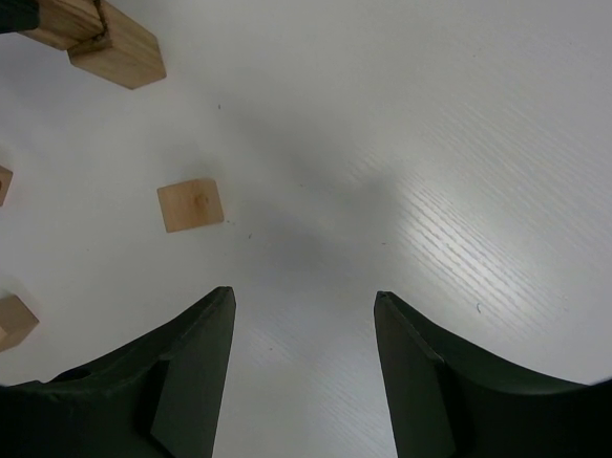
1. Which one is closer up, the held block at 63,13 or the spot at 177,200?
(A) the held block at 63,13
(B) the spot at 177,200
(A)
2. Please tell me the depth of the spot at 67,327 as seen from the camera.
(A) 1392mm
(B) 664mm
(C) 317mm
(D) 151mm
(C)
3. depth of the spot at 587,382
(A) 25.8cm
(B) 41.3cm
(A)
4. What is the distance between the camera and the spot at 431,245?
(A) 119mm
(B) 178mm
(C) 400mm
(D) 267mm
(D)
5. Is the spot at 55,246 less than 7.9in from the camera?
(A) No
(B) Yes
(A)
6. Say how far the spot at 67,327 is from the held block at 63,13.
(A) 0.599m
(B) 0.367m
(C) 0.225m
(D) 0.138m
(C)
